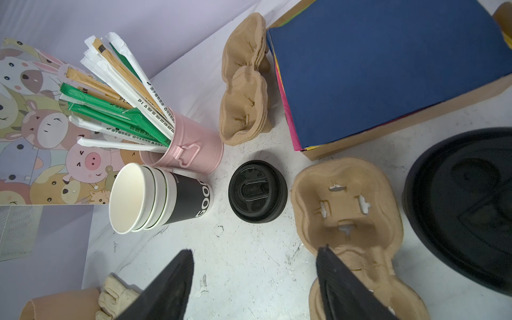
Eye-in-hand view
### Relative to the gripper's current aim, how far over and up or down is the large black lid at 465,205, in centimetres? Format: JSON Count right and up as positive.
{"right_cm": 12.2, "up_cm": 1.8}

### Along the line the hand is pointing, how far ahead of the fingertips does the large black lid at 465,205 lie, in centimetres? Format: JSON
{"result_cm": 1.9}

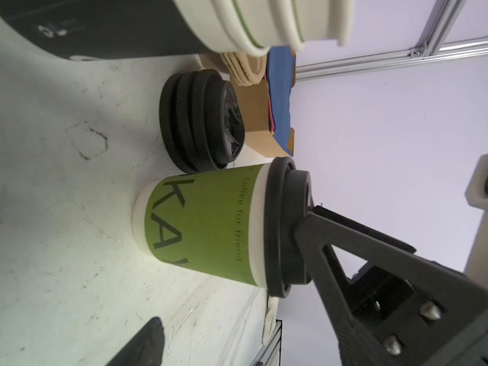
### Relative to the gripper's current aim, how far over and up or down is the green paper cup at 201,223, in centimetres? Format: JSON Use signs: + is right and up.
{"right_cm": -3.3, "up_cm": 1.0}

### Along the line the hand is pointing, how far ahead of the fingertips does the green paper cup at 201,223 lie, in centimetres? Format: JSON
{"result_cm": 5.9}

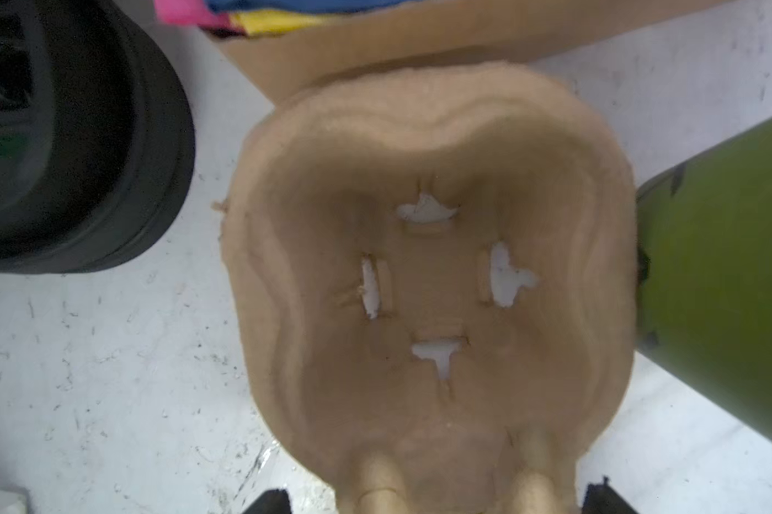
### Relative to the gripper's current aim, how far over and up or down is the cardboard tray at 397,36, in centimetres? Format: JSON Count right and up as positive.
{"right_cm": -1.0, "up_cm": 10.1}

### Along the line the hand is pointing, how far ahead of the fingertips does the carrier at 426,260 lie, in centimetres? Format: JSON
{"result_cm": 6.1}

